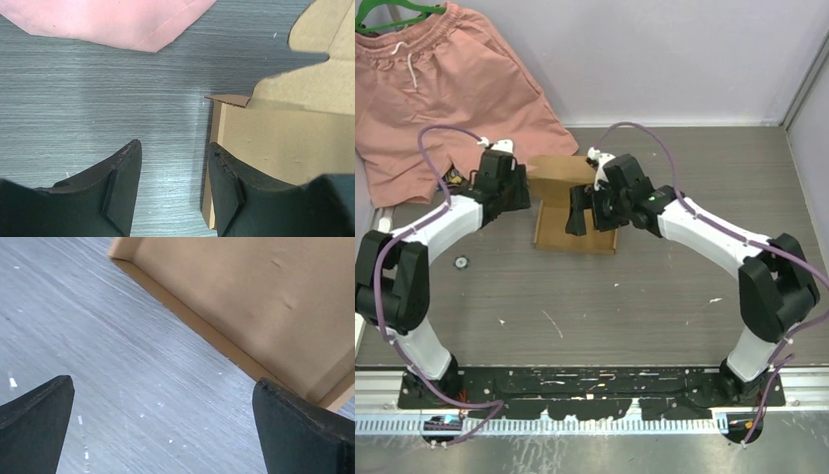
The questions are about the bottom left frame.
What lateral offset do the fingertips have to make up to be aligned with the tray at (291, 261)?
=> Right: 0.093 m
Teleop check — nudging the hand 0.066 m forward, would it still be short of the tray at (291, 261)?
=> Yes
